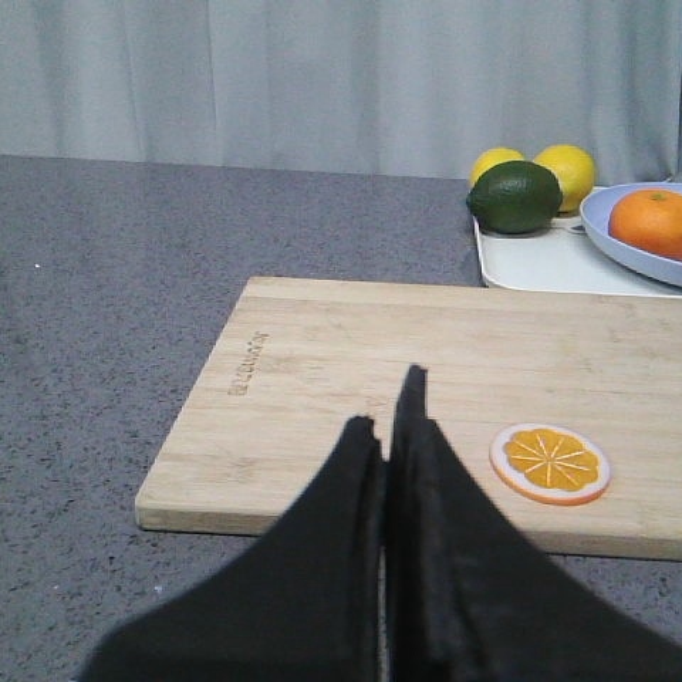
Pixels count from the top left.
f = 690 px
the fruit seen at 516,198 observed depth = 62 cm
the fruit seen at 516,198 real width = 9 cm
the fruit seen at 516,198 to the dried orange slice seen at 547,462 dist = 33 cm
the dried orange slice seen at 547,462 camera distance = 34 cm
